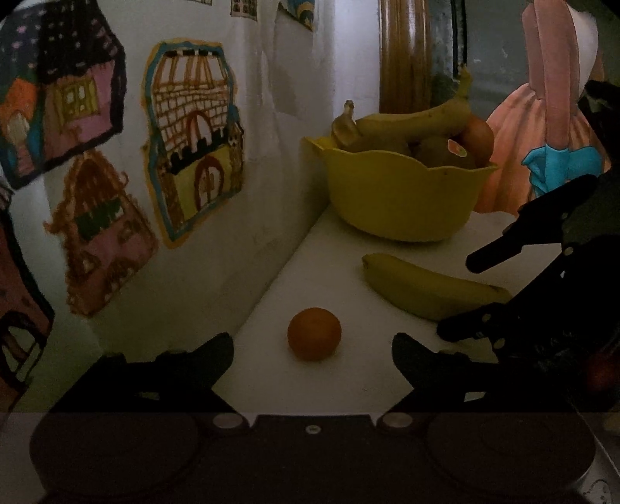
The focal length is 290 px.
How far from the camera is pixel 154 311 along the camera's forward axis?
0.112m

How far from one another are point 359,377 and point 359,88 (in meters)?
0.382

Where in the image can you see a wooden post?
[405, 54]

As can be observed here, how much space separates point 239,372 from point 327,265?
133 mm

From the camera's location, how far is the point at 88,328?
0.077 metres

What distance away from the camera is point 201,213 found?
141 millimetres

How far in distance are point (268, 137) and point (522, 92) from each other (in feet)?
1.954

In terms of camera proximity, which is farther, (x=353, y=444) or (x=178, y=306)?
(x=178, y=306)

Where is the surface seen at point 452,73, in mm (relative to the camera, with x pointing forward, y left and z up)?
(454, -292, 405)

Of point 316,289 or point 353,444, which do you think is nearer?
point 353,444

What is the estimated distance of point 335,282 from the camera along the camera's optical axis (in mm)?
241

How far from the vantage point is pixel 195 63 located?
11.0 cm

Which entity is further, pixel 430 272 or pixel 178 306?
pixel 430 272

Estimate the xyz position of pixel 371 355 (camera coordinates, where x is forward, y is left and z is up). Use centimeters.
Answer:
(17.5, -3.8, -5.6)

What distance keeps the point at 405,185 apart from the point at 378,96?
222 mm

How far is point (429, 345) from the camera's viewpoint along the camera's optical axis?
0.179m

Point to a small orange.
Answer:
[314, 334]

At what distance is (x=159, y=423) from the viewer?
0.171 ft

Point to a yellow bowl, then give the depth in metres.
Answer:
[403,193], 0.233 metres

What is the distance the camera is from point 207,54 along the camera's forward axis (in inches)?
4.57
